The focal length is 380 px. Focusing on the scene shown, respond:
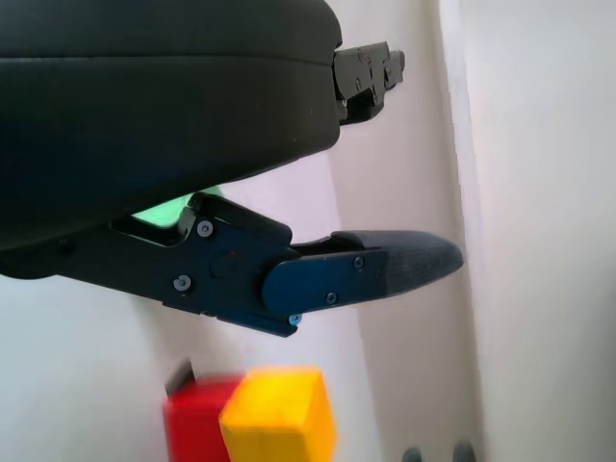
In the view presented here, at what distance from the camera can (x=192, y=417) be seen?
0.206m

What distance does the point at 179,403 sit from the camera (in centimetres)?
21.0
